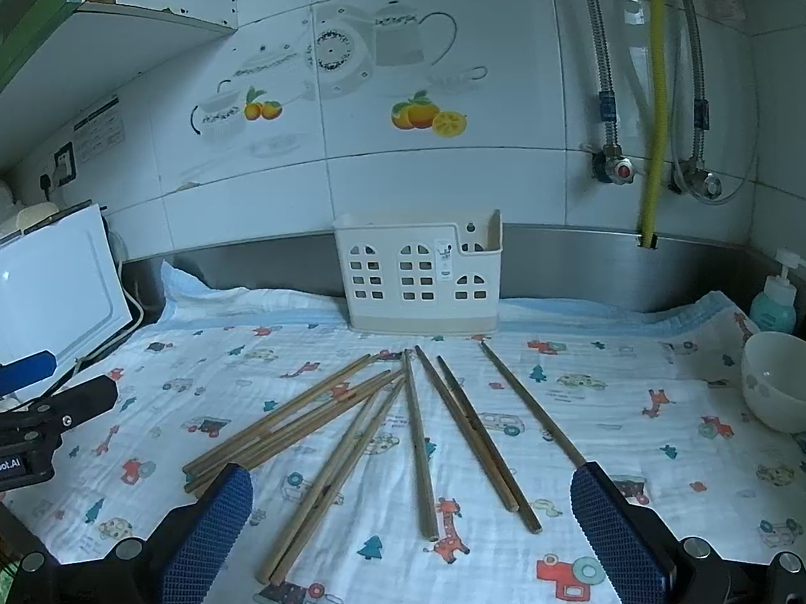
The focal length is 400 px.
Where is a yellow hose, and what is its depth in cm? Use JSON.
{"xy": [659, 80], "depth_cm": 32.2}
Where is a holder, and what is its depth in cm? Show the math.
Location: (419, 275)
Endpoints: (344, 276), (500, 272)
Apparent size = sqrt((500 - 344)^2 + (276 - 272)^2) = 156 px
Physical size ≈ 18.6 cm
Distance = focal length * physical size / apparent size = 400 * 18.6 / 156 = 47.7 cm
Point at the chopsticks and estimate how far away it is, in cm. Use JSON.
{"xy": [419, 439], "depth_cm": 32.3}
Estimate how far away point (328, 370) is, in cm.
43.9
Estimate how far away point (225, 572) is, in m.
0.223
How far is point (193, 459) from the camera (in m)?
0.321
